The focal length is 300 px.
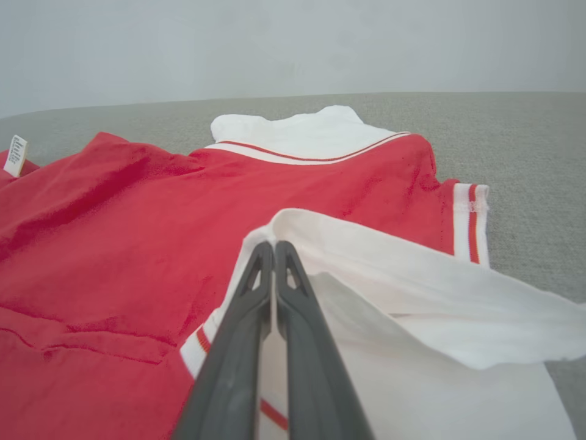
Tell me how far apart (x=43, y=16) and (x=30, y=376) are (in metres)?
0.689

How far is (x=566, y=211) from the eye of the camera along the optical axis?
0.175 m

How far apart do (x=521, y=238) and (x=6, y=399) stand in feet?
0.874

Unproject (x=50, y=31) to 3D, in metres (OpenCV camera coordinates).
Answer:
(-0.450, -0.351, 0.550)

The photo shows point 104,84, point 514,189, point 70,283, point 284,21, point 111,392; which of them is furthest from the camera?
point 104,84

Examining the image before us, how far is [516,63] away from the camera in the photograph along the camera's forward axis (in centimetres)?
45.7

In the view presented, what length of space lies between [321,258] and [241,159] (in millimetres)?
112

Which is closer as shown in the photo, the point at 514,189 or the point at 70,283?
the point at 70,283

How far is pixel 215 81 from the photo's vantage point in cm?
55.8

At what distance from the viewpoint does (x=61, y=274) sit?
0.539 feet

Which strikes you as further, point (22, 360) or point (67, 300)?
point (67, 300)

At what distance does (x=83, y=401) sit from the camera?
0.380 ft

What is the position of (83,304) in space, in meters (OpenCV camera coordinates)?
(-0.110, 0.044, 0.150)

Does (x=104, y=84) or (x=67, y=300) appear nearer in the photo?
(x=67, y=300)

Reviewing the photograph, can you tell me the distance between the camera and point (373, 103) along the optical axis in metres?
0.326

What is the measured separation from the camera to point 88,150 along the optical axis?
8.26 inches

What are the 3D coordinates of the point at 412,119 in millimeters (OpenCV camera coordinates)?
(109, -91, 282)

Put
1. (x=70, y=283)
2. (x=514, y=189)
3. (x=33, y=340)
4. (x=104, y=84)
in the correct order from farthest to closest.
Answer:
(x=104, y=84) → (x=514, y=189) → (x=70, y=283) → (x=33, y=340)

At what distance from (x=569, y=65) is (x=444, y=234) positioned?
0.492 metres

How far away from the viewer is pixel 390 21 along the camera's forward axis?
0.460 metres

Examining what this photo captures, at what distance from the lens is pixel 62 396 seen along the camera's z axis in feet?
0.388

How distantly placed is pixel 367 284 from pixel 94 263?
0.151 meters

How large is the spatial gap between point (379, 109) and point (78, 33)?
57.9cm
